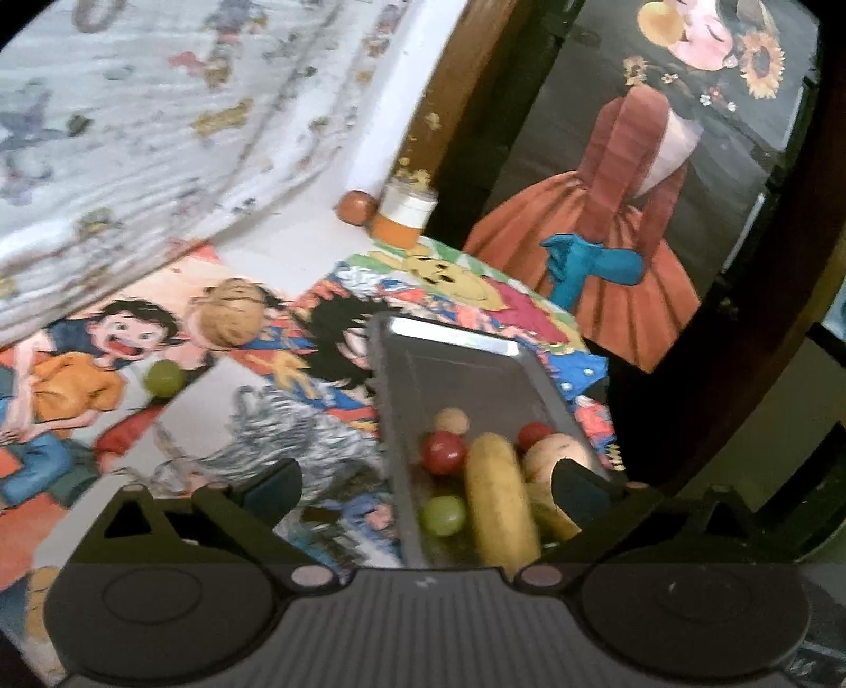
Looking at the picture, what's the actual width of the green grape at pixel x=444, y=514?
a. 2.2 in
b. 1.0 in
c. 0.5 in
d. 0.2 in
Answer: b. 1.0 in
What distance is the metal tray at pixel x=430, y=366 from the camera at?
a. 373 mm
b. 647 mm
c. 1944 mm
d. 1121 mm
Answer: a. 373 mm
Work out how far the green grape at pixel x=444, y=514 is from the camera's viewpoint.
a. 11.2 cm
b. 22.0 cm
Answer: b. 22.0 cm
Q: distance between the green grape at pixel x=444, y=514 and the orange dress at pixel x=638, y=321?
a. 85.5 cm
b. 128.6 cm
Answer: a. 85.5 cm
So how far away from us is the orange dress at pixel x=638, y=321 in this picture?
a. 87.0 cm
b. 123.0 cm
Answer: a. 87.0 cm
